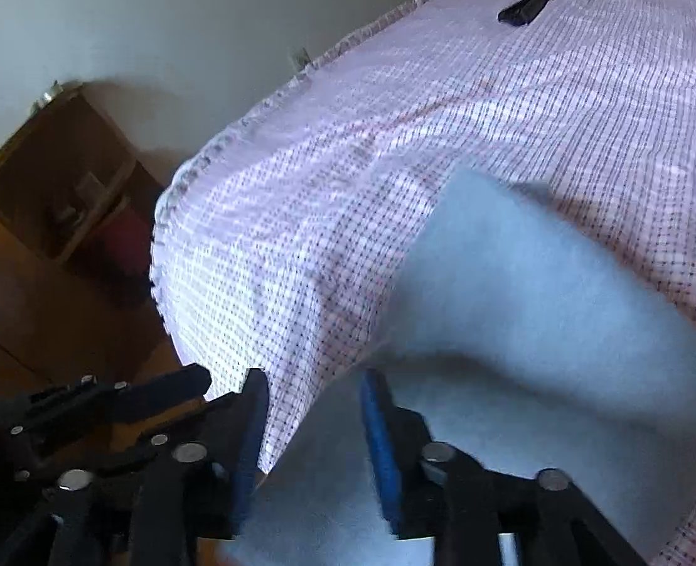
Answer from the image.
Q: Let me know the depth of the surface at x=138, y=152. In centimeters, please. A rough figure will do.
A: 124 cm
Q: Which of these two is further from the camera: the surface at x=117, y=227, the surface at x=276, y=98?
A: the surface at x=117, y=227
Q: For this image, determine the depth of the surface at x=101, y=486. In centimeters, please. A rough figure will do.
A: 6 cm
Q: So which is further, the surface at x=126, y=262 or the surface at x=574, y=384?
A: the surface at x=126, y=262
